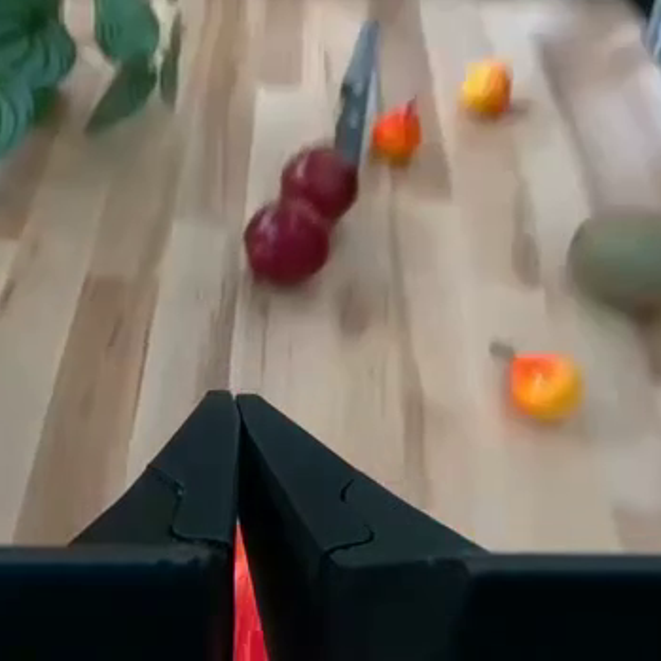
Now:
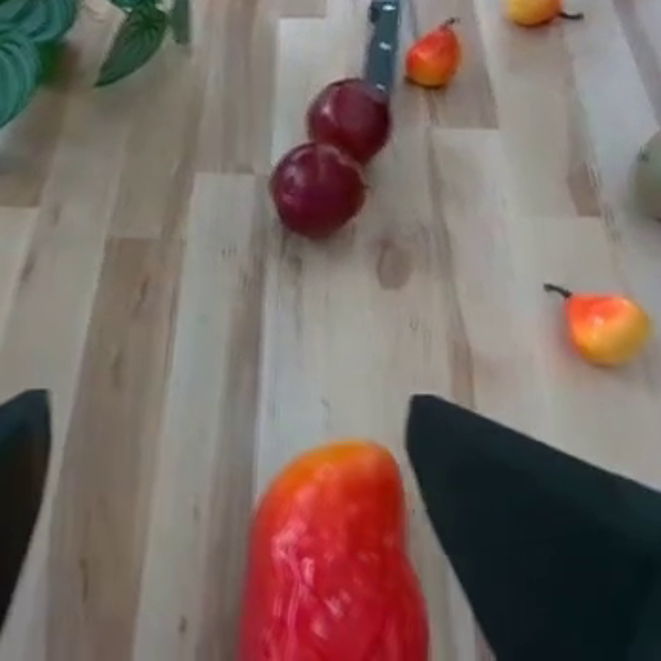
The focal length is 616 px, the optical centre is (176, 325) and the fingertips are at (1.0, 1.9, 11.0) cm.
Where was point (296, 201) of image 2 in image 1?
[267, 252]
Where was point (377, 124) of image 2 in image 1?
[345, 189]
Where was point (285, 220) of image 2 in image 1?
[255, 269]
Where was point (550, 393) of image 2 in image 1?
[495, 442]
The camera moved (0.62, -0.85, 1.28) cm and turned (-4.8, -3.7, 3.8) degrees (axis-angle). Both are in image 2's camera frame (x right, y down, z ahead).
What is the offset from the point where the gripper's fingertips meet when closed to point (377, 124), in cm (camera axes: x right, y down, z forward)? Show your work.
Match in image 1: (345, 189)
Lens distortion: small
With the camera's turn undone = (345, 189) rotated by (4.8, 3.7, -3.8) degrees = (382, 118)
Parallax in y = 118 - 124 = -6 px, too small to triangulate
Depth by eye ≈ 32.5 cm
Right of the camera = (x - centre x) * depth / focal length = (377 - 176) * 32.5 / 616 = 10.6 cm
Down from the camera = (y - centre y) * depth / focal length = (124 - 325) * 32.5 / 616 = -10.6 cm
From the fingertips = (right, down, depth) - fingertips = (10.6, -10.6, 32.5) - (1.0, 1.9, 11.0) = (9.6, -12.5, 21.5) cm
Would the fingertips close on that exact spot? no
